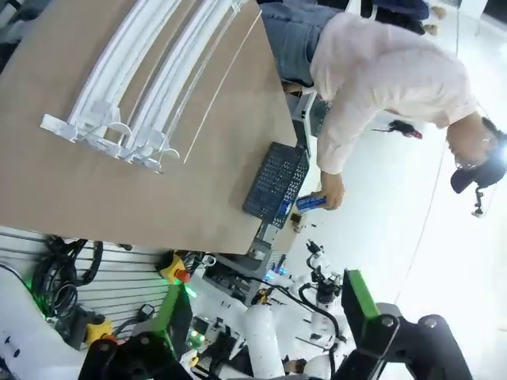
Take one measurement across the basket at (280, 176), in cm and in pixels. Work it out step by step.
Physical size ~ 27.0 cm
Edges: (262, 219), (293, 147)
Size in pixels = sqrt((293 - 262)**2 + (219 - 147)**2) = 78 px
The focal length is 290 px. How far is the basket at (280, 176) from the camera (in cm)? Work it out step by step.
Distance = focal length * physical size / size in pixels = 290 * 27.0 / 78 = 100.4 cm
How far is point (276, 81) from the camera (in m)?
0.853
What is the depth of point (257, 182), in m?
1.001
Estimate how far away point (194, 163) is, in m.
0.628
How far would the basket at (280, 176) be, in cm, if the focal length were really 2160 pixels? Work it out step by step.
Distance = focal length * physical size / size in pixels = 2160 * 27.0 / 78 = 747.7 cm
